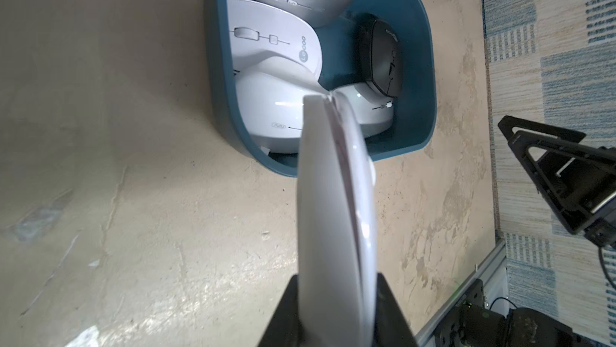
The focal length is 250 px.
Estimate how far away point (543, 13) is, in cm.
62.0
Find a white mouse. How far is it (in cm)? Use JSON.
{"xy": [371, 105], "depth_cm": 27.3}
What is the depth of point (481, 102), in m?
0.597
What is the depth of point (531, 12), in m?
0.637
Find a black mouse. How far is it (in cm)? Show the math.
Pixel: (379, 46)
Opposite edges: (374, 16), (385, 95)
Span in pixels = sqrt((385 - 374)^2 + (95 - 16)^2) = 80 px
Actual span: about 8.4 cm
Distance from the camera = focal length * actual span / span in pixels = 250 * 8.4 / 80 = 26.2 cm
